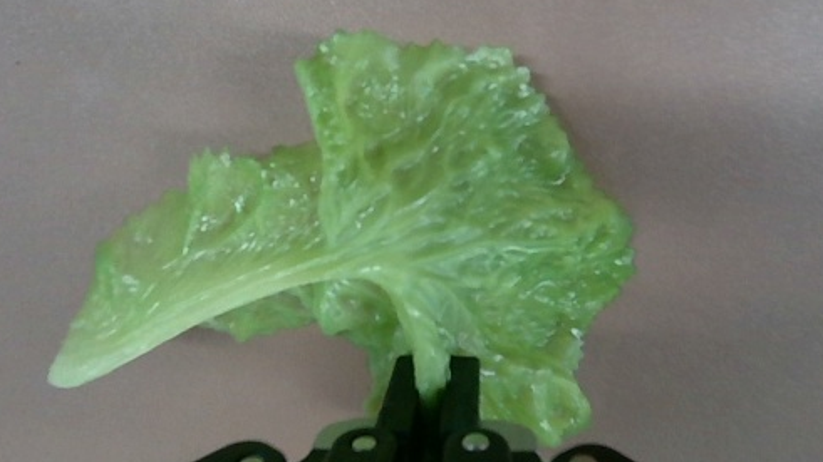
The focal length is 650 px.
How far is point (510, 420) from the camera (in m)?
0.162
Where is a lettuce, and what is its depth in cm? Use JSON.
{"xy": [439, 226], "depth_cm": 15.1}
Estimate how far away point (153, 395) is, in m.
0.204
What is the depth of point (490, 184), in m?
0.157
